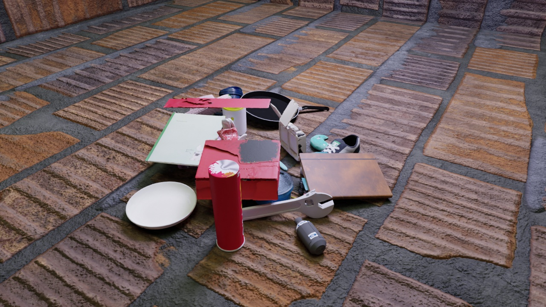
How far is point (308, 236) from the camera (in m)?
0.92
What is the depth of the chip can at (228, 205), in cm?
89.6
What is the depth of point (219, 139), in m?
1.19
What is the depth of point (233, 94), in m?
1.49
